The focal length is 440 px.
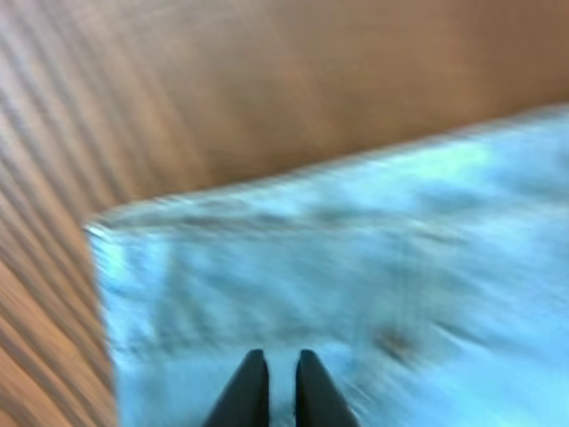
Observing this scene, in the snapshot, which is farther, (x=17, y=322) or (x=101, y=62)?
(x=17, y=322)

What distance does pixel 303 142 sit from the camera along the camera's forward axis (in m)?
0.138

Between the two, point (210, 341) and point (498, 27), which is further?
point (210, 341)

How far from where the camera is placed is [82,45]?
4.78 inches

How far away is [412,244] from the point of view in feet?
0.491

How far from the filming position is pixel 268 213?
0.140 m

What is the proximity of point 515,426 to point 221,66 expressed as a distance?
0.600ft

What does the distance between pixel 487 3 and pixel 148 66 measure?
0.333 ft

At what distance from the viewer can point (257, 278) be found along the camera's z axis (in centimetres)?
14.7

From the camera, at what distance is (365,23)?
0.422ft

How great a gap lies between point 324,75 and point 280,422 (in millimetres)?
128

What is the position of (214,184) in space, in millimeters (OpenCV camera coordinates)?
(-22, -9, 139)

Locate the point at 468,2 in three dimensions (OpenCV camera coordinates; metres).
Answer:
(0.054, -0.062, 0.130)

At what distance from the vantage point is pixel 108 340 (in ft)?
0.504

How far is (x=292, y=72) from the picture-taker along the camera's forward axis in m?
0.131

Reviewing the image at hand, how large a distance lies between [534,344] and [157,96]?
16.5 centimetres

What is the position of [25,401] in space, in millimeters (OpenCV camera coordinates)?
(-94, 68, 159)

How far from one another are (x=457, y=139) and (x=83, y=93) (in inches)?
4.54

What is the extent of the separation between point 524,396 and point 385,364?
6.5cm

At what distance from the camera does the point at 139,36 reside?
0.401 feet
